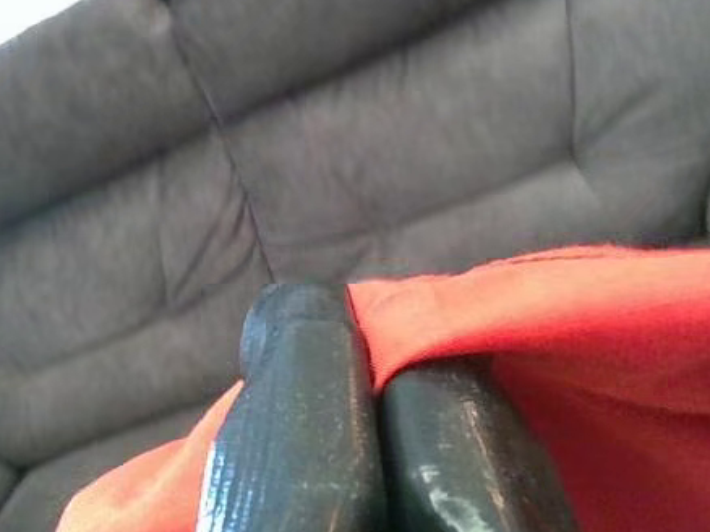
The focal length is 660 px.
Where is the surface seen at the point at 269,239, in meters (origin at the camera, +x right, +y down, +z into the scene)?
(-0.105, -0.033, 0.805)

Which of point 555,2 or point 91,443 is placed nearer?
point 555,2

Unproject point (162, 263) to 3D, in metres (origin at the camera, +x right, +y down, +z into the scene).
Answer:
(-0.242, -0.004, 0.817)

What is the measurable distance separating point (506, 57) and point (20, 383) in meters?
0.732

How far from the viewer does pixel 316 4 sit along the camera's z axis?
69.5cm

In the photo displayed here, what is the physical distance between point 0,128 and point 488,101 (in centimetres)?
57.3

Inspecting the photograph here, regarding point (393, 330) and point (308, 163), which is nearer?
point (393, 330)

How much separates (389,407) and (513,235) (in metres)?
0.697

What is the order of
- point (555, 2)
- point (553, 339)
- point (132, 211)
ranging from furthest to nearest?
point (132, 211)
point (555, 2)
point (553, 339)

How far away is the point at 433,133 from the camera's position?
731 millimetres

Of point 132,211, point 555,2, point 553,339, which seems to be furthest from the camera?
point 132,211

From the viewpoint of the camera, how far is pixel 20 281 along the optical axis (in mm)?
836

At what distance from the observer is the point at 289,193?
30.78 inches

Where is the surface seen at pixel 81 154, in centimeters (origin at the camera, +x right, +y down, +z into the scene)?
(-33.6, -13.7, 78.7)

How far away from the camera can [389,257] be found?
773mm

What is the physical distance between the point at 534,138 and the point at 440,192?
0.114m

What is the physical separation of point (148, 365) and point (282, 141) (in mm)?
333

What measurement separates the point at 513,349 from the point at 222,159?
0.765 metres

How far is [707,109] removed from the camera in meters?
0.689

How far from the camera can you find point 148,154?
0.805 metres

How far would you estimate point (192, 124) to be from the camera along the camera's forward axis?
790mm

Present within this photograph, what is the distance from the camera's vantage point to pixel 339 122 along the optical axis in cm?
75.0
